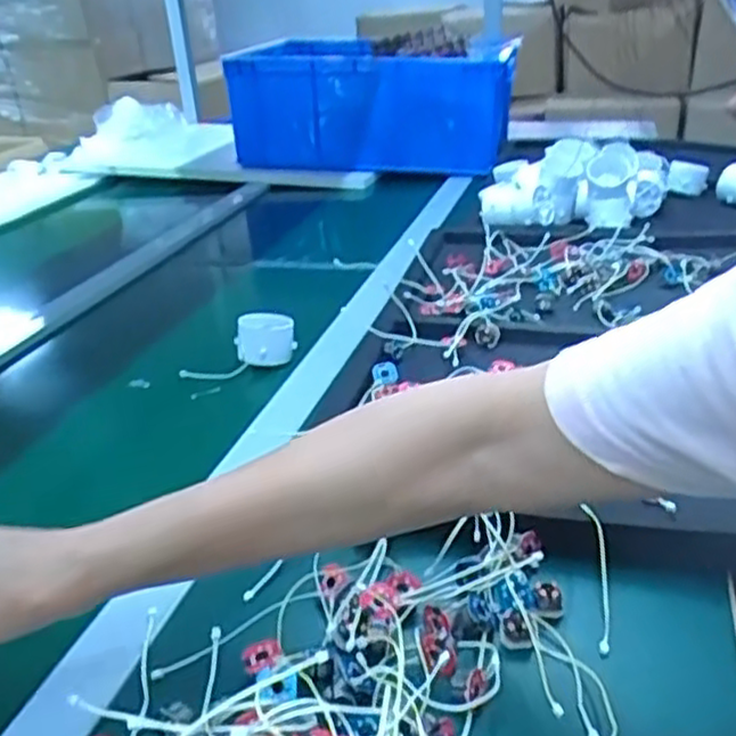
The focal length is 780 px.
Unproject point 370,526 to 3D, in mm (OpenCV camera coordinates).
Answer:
(1, 77, 374)

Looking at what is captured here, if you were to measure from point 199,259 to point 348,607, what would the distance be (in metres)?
0.78

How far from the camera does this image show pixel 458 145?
4.286 ft

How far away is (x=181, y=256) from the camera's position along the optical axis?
3.556 ft

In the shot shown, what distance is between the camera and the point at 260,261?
1009 mm

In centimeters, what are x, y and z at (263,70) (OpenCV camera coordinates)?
(-17.5, -50.1, 130.5)

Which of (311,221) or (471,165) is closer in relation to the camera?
(311,221)

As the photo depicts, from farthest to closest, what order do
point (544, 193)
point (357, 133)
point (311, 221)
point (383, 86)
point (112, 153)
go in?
point (112, 153) > point (357, 133) > point (383, 86) > point (311, 221) > point (544, 193)

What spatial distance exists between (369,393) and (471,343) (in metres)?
0.12

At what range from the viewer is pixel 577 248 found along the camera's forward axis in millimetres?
853

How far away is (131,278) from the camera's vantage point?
1.01 m

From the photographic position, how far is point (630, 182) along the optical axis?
38.22 inches

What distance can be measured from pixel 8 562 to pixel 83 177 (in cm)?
130.9

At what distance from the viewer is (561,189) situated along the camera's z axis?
0.97 meters

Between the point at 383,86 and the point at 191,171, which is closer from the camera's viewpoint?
the point at 383,86

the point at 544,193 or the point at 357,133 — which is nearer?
the point at 544,193

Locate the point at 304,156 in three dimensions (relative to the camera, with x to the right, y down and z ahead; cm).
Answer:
(-11.2, -37.6, 138.1)

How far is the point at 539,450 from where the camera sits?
34.2 centimetres

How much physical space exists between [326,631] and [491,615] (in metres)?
0.09

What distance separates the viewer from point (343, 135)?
55.17 inches

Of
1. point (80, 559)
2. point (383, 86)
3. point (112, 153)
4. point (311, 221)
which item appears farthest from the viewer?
point (112, 153)

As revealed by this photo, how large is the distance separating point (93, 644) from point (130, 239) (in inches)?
44.11

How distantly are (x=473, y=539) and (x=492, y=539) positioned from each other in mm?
14
